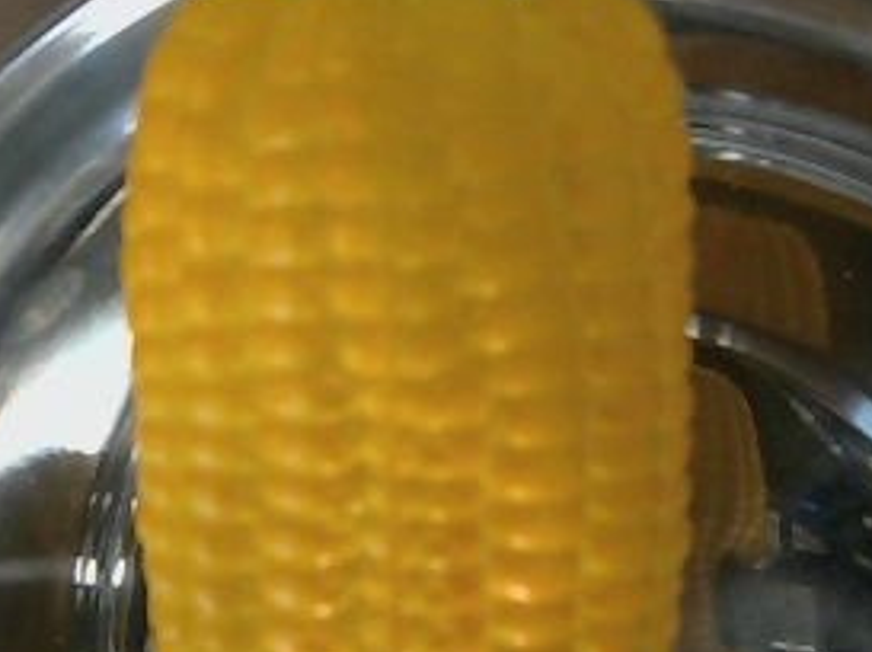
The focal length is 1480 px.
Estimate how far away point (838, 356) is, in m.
0.241
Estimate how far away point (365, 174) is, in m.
0.117
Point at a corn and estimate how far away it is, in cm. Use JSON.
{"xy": [413, 215], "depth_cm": 11.6}
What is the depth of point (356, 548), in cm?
12.1
